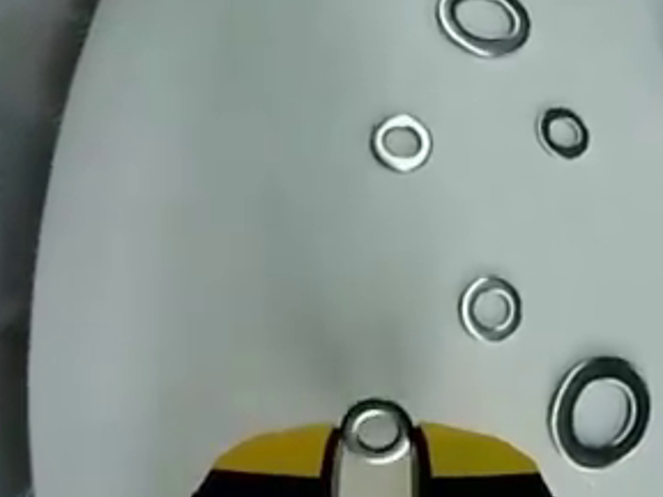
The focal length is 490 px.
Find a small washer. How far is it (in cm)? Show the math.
Position in the image: (489, 284)
Endpoints: (489, 277), (489, 341)
Apparent span = 341 − 277 = 64 px
Actual span ≈ 1.9 cm
Distance = focal length × actual span ÷ apparent span = 490 × 1.9 ÷ 64 = 14.5 cm
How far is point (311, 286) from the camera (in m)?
0.140
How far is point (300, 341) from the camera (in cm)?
13.6
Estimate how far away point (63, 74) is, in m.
0.180
